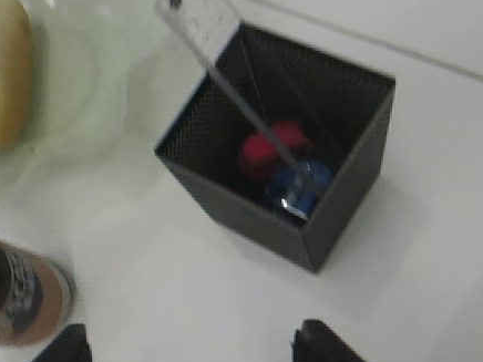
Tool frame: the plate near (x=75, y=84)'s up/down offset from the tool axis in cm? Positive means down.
-0.4
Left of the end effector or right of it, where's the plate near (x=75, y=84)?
left
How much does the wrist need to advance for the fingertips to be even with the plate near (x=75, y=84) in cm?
28.8
